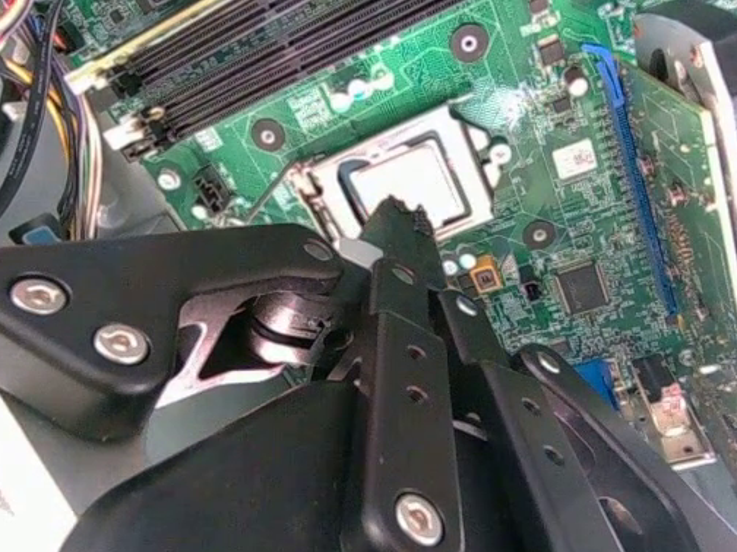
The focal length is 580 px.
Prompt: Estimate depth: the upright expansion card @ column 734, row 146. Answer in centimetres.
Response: 12.3 cm

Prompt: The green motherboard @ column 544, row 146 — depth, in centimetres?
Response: 19.8 cm

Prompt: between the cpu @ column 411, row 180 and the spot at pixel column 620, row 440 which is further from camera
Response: the cpu @ column 411, row 180

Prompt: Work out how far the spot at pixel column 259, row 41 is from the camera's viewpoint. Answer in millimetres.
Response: 185 mm

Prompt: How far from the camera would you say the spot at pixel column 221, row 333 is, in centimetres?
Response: 10.9 cm

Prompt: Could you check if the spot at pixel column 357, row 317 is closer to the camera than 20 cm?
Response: yes

